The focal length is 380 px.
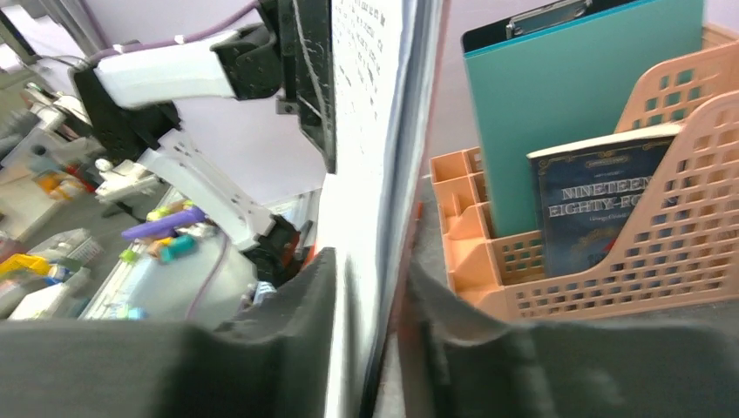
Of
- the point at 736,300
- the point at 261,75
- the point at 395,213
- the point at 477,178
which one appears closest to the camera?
the point at 395,213

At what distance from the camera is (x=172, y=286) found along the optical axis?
0.82 metres

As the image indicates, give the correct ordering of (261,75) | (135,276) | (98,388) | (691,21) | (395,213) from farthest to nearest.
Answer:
(135,276), (691,21), (261,75), (395,213), (98,388)

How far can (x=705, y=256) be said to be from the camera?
0.40 meters

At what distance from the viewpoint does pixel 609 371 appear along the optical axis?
0.03m

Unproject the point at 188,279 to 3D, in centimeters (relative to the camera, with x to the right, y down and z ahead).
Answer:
(-39.1, 15.2, 81.9)

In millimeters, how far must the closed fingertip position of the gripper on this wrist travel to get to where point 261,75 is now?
271

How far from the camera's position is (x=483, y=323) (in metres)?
0.07

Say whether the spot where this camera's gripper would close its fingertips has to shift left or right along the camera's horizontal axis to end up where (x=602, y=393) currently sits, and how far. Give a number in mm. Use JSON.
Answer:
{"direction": "right", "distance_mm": 21}

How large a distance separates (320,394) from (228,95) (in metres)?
0.36

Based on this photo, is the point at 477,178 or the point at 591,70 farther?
the point at 477,178

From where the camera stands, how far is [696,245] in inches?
15.29

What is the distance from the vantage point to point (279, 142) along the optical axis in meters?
0.86

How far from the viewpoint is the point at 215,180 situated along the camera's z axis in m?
0.54

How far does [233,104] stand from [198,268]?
1.214 ft

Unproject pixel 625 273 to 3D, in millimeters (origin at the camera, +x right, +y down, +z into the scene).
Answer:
(289, 71, 419)

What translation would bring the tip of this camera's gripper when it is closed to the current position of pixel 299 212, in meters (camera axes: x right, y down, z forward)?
(-0.158, -0.013, 0.732)

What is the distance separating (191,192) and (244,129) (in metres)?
0.34

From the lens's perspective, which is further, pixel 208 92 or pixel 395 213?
pixel 208 92

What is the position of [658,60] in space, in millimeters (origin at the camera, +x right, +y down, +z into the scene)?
(313, -161, 401)

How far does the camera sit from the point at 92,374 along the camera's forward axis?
31 mm

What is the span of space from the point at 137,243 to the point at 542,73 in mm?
1017

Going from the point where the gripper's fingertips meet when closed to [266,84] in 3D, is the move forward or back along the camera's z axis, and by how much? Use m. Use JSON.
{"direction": "forward", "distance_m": 0.210}

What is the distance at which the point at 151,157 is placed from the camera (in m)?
0.49

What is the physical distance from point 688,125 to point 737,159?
0.07 metres

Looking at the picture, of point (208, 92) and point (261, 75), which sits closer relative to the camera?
point (261, 75)

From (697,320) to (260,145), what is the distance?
80.6cm
